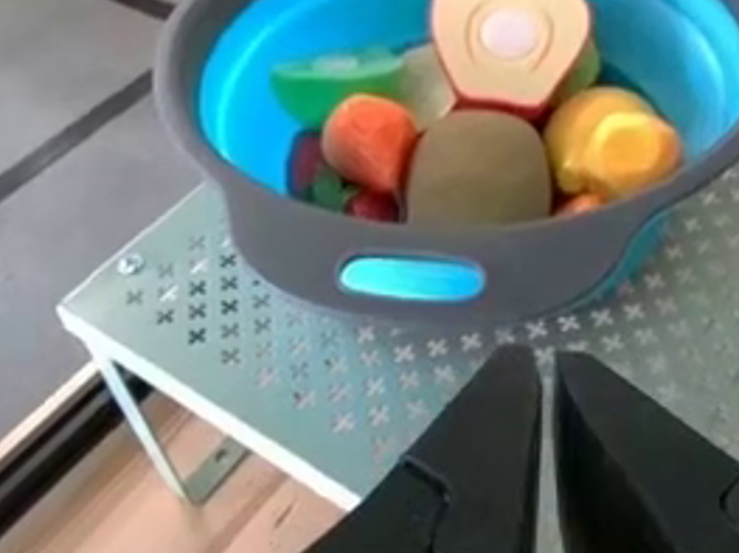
The real-world width of the fruit seen at (x=372, y=136) is close to 0.030 m.
The camera is separated from the fruit seen at (x=372, y=136) by 0.295 m.
